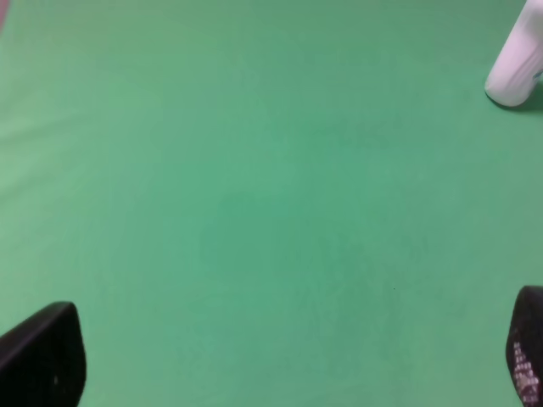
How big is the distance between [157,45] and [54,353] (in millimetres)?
448

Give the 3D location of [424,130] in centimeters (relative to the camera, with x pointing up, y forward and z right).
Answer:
(6.0, 44.1, 13.1)

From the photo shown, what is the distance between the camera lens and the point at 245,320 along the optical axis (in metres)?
0.358

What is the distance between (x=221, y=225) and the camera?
397mm

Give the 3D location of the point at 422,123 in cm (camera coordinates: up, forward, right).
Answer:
(6.6, 44.5, 13.1)

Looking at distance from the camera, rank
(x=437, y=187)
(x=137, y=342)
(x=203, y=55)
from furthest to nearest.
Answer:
(x=203, y=55) > (x=437, y=187) > (x=137, y=342)

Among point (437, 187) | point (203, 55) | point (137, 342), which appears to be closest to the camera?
point (137, 342)

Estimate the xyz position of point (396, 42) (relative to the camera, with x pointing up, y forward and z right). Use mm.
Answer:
(151, 497, 121)

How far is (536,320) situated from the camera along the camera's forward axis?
101 mm

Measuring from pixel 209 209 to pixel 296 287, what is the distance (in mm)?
94

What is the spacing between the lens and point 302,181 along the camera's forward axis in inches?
16.42

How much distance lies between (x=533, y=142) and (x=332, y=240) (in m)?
0.193

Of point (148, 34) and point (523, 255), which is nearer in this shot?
point (523, 255)

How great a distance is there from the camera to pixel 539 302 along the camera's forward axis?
0.101m

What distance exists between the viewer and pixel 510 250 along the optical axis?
381mm

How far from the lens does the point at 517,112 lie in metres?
0.449

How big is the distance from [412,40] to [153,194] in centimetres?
28.7

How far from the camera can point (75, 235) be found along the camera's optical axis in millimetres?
396

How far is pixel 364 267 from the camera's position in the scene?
1.235 ft

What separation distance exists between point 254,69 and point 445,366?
0.989 ft

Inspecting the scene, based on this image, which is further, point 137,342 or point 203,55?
point 203,55

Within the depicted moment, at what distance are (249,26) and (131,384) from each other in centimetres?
34.8
